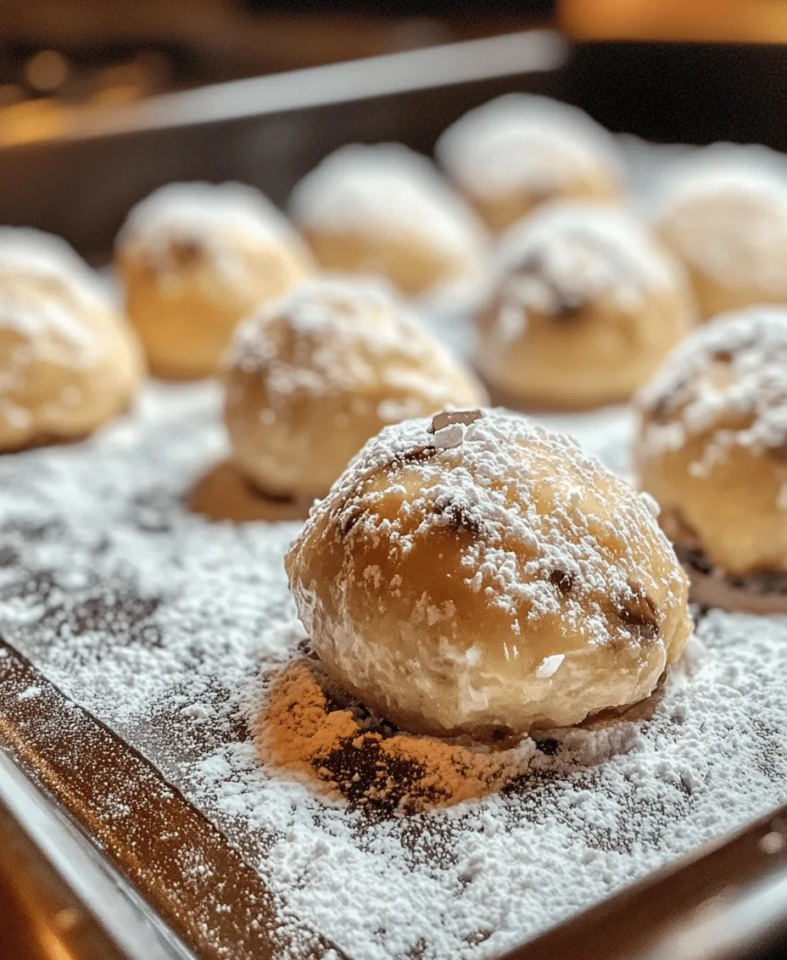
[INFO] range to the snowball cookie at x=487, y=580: 167 mm.
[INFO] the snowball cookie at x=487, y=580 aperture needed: 40 mm.
